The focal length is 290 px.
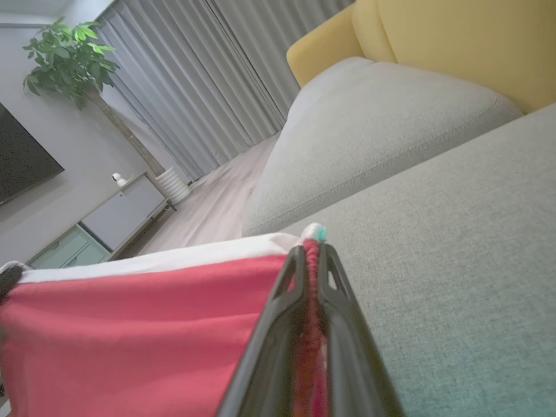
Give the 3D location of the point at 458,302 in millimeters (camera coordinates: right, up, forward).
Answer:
(100, -52, 145)

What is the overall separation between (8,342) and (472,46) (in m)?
0.791

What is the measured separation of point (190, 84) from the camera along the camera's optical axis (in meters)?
3.601

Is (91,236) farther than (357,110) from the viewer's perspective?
Yes

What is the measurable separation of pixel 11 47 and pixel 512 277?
3.916 metres

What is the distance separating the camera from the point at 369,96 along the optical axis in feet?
2.400

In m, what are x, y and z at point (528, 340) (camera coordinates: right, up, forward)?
(0.113, -0.059, 0.111)

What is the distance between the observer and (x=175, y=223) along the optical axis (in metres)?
2.667

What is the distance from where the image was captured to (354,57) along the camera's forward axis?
2.056 m

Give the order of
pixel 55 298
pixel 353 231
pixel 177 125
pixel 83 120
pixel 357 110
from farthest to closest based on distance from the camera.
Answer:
pixel 177 125
pixel 83 120
pixel 357 110
pixel 353 231
pixel 55 298

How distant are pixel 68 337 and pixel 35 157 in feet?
9.630

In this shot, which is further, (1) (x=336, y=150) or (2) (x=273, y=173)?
(2) (x=273, y=173)

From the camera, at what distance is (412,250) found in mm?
196

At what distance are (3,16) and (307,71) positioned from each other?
282.1cm

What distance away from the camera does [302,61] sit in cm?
253.5

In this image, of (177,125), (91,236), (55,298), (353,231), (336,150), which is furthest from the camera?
(177,125)

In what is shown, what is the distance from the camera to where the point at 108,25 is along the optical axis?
11.260ft

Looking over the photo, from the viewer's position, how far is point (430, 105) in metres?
0.492

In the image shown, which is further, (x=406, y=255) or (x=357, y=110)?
(x=357, y=110)

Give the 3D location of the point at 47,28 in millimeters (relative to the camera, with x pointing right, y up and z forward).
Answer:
(-2151, 1689, 2916)

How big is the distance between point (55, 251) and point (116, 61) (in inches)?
101.80

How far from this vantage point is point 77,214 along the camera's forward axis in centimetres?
259.5

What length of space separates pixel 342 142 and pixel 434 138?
0.178 metres
